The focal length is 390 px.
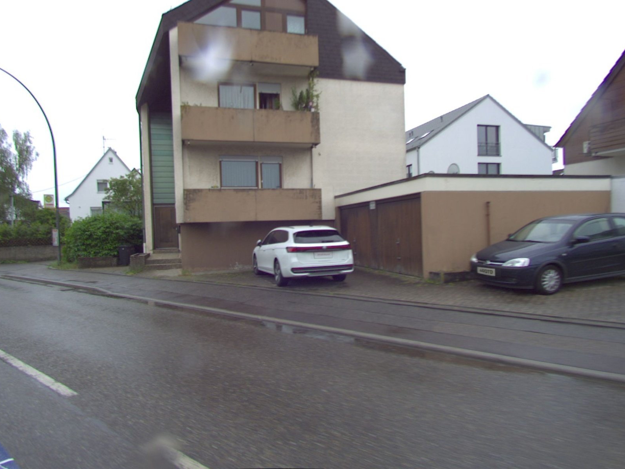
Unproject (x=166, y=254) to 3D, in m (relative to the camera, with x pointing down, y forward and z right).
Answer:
(0.91, 18.08, -6.92)

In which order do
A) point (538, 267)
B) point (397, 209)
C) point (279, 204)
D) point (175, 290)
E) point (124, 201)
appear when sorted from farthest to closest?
point (124, 201), point (279, 204), point (397, 209), point (175, 290), point (538, 267)

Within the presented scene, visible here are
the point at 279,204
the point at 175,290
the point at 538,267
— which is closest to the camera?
the point at 538,267

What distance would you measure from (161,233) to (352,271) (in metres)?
12.9

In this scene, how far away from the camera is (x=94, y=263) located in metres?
17.5

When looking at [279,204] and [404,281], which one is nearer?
[404,281]

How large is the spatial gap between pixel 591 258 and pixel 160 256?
15081 mm

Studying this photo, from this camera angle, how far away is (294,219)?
13745mm

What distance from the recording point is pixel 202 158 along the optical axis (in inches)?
540

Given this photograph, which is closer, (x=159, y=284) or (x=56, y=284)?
(x=159, y=284)

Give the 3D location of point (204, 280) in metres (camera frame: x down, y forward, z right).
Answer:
(1.38, 11.68, -3.29)

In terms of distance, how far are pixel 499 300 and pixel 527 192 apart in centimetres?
412

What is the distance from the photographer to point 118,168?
37.3 metres

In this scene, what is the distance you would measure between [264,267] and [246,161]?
4.90 meters

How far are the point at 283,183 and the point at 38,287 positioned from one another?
32.5 ft

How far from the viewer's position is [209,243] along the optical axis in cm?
1385

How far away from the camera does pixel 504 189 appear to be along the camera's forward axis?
10.4m

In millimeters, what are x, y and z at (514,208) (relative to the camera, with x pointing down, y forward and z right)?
(-650, 10492, 5193)

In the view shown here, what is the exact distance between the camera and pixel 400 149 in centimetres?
1619

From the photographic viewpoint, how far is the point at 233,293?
9447 mm

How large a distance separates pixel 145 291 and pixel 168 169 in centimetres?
983

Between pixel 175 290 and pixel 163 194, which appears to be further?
pixel 163 194

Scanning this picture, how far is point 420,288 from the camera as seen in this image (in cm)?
907
